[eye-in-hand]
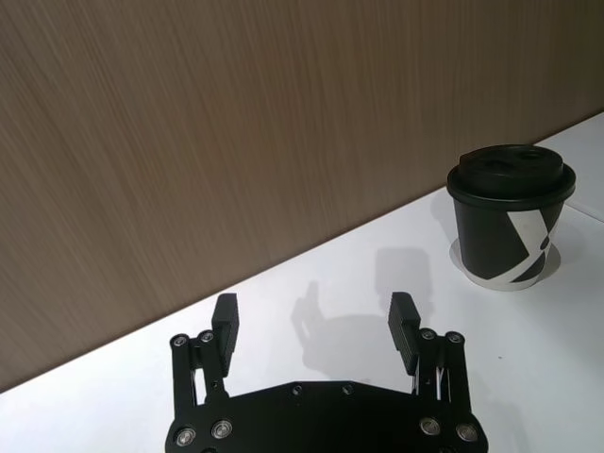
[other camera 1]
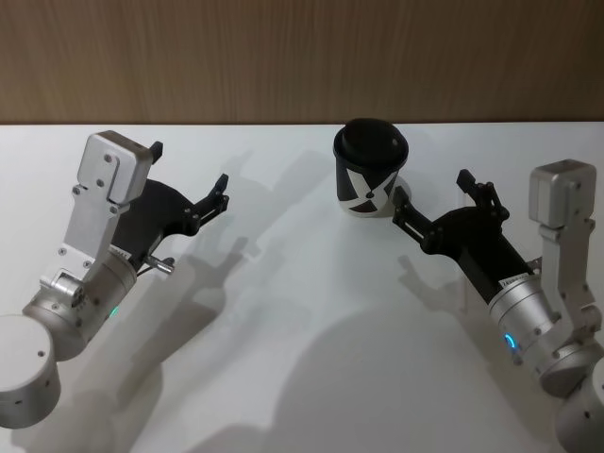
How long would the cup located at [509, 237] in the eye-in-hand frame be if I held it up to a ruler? 12.3 cm
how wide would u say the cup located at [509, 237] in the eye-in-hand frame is 8.3 cm
